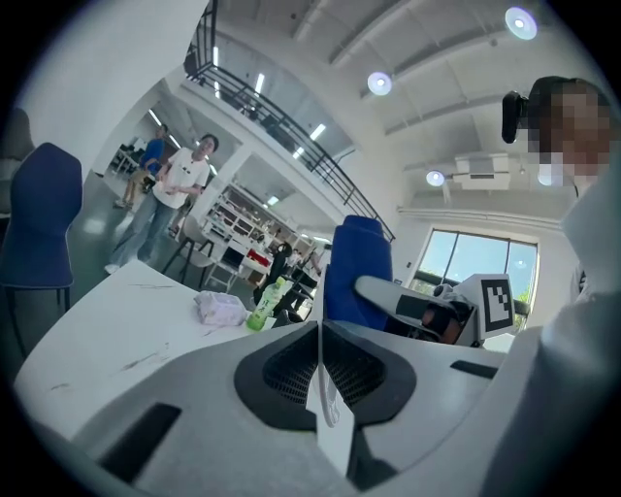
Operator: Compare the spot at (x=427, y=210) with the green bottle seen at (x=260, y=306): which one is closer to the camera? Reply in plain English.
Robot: The green bottle seen at (x=260, y=306) is nearer the lens.
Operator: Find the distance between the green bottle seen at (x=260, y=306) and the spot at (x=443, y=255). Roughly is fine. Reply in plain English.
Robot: Best guess: 5.4 m.
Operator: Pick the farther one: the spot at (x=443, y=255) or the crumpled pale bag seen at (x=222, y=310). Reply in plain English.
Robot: The spot at (x=443, y=255), by depth.
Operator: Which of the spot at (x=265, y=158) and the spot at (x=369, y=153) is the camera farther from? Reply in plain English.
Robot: the spot at (x=369, y=153)
